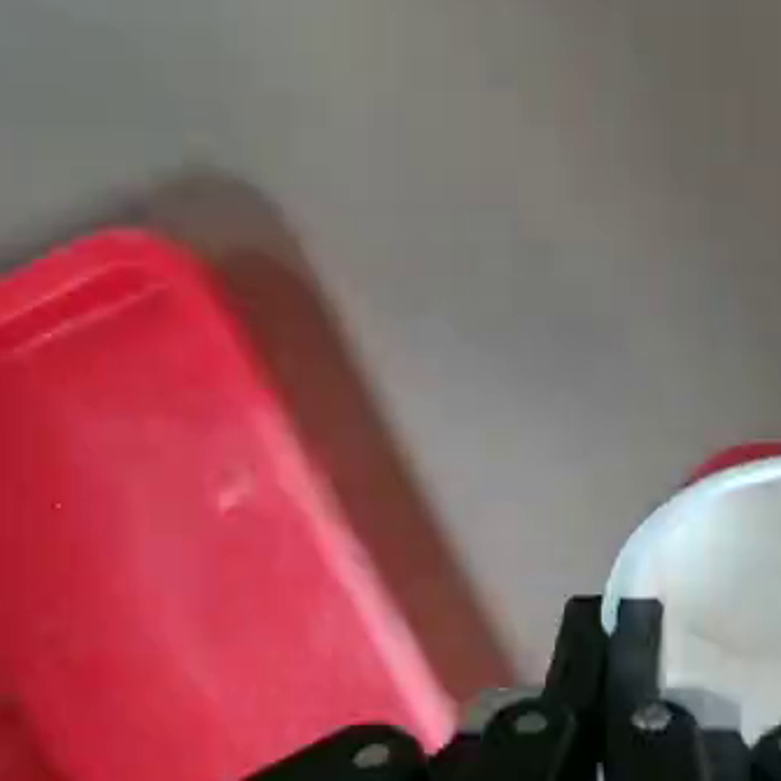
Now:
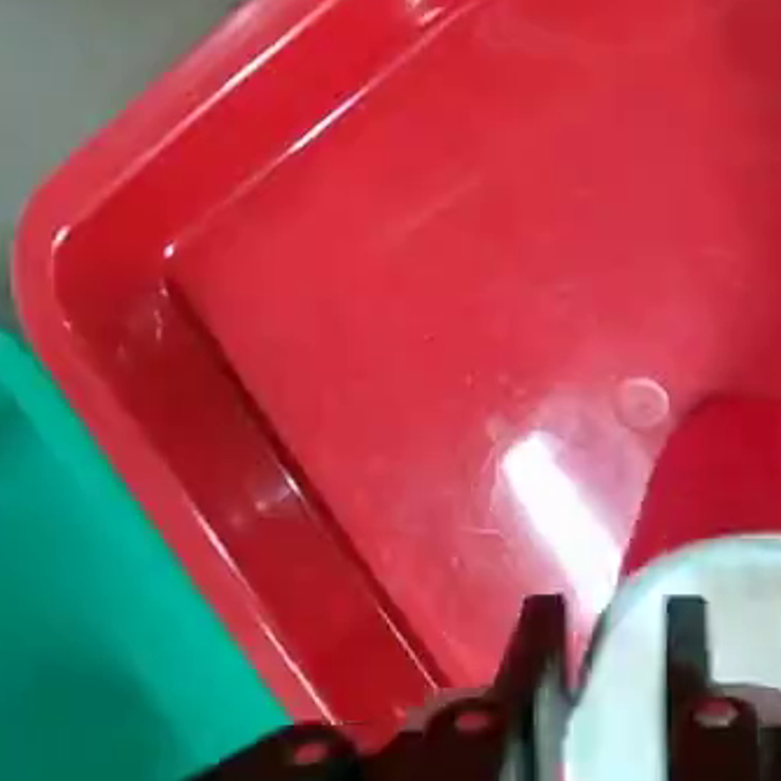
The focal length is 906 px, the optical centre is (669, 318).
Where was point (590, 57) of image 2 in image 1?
[118, 384]
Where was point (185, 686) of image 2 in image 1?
out of view
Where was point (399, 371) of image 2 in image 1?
[8, 533]
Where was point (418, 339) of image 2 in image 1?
[19, 517]
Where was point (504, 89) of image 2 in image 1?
[68, 390]
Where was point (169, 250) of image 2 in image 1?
out of view
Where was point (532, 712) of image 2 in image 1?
on the gripper
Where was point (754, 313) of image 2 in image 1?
[214, 541]
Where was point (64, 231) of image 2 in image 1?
out of view
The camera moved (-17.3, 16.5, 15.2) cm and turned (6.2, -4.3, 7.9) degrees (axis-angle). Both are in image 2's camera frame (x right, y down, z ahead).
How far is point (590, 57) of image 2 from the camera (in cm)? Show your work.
Same point in image 1: (118, 384)
Lens distortion: small
Corrected for the turn = (118, 384) rotated by (-6.2, 4.3, -7.9) degrees = (219, 548)
Parallax in y = 548 - 57 = 491 px
Pixels from centre = 548 - 318 = 230 px
Depth = (focal length * move down - pixels from centre * move ahead) / parallax = (906 * 16.5 - 230 * 15.2) / 491 = (14949 - 3496) / 491 = 11453 / 491 = 23.3 cm
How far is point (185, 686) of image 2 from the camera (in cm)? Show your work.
Same point in image 1: out of view, so can't triangulate
Depth ≈ 30.2 cm
